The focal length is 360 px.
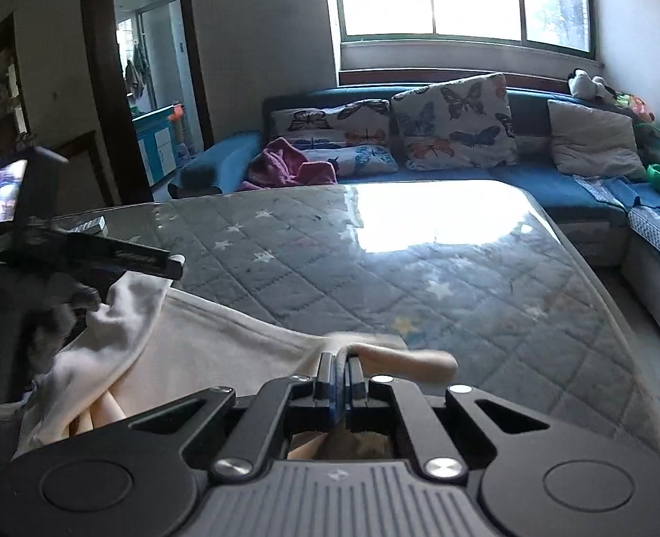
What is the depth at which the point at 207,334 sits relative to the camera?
0.304 m

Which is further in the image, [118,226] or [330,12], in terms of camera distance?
[330,12]

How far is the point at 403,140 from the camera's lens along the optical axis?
5.621 ft

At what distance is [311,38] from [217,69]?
1.887 ft

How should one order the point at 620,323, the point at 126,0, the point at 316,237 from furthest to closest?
the point at 126,0 > the point at 316,237 > the point at 620,323

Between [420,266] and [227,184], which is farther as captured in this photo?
[227,184]

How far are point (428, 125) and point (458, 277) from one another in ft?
5.072

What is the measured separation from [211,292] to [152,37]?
4.362 metres

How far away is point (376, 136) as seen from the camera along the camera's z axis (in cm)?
171.9

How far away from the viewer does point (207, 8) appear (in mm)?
1605

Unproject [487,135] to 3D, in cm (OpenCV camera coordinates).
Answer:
(79.6, -68.0, 162.5)

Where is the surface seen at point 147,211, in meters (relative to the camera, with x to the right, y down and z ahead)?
(-0.346, -0.108, 0.617)

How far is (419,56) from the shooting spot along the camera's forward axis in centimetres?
218.4

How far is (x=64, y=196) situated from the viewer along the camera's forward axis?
2203 millimetres

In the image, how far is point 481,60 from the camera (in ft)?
6.980

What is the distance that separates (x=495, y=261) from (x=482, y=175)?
4.422 ft

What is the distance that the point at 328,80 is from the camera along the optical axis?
183.3 centimetres

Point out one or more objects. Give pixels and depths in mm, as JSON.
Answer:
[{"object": "table", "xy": [435, 279], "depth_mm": 348}, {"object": "garment", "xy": [203, 333], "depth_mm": 305}]
